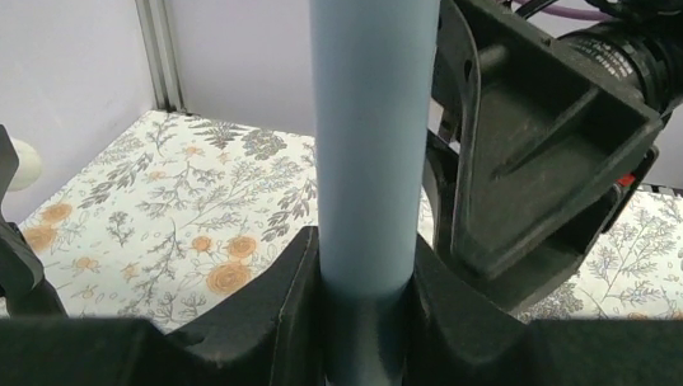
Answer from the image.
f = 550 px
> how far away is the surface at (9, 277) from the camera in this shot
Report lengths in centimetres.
24.7
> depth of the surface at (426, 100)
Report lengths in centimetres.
8.3
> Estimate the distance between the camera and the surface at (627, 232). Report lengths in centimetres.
54.6
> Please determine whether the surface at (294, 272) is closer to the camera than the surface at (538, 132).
yep
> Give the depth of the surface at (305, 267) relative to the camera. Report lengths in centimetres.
11.2
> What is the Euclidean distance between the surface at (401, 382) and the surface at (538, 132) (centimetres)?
10.1
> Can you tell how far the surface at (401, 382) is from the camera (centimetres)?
12.6
